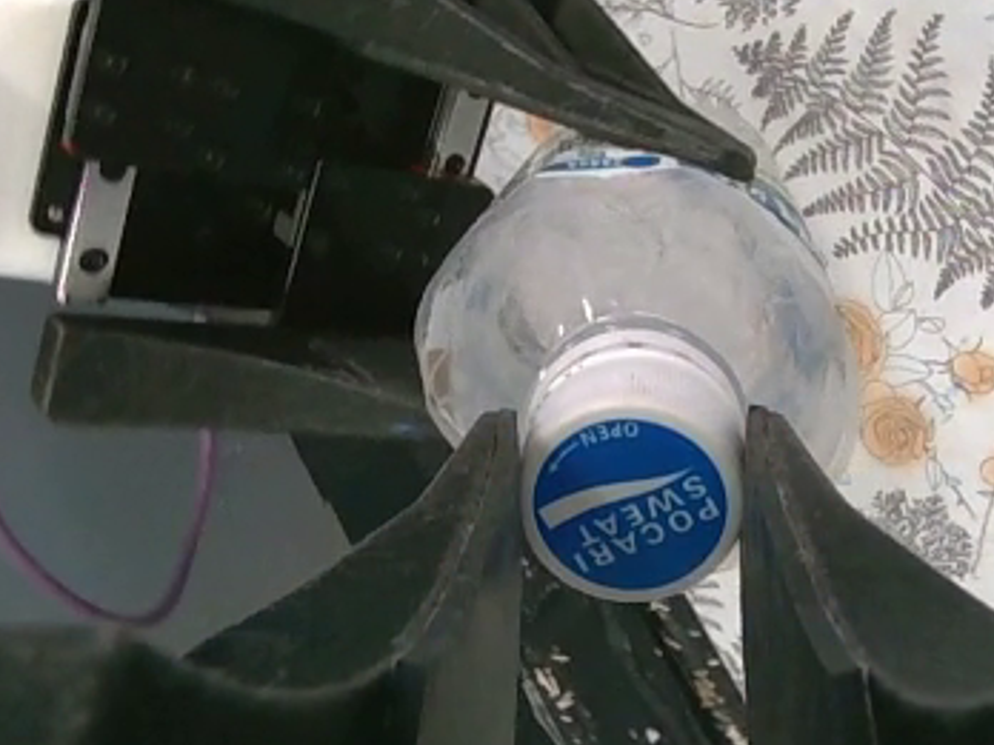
> The bottle: nearer than 40 mm to the end effector's fingertips?
yes
> The cap at pixel 635,415 — depth, in millimetres?
I'd estimate 135 mm.
